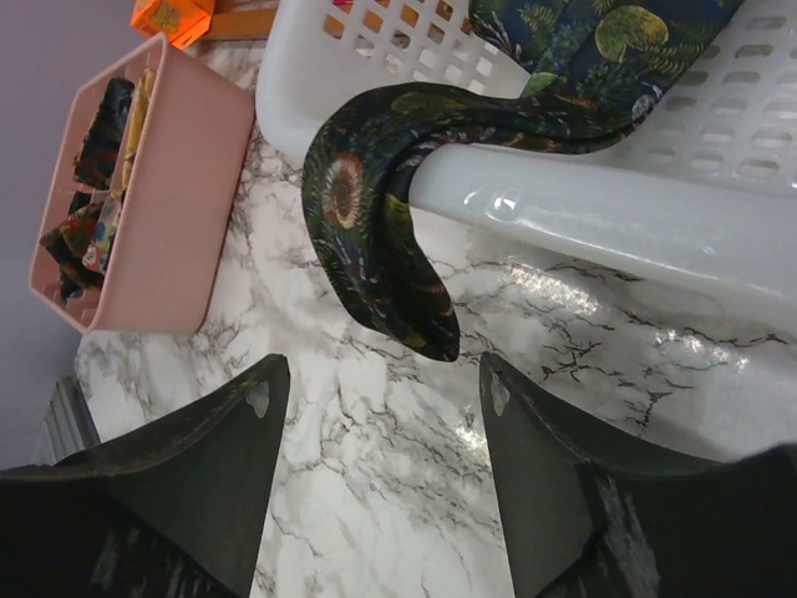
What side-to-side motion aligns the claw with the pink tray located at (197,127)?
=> It comes to 15.2 cm to the left.
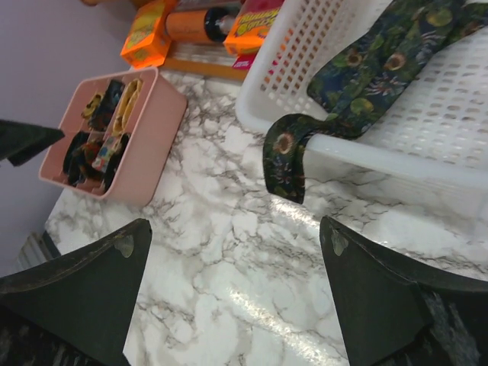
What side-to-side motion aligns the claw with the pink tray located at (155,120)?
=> It comes to 14.1 cm to the left.
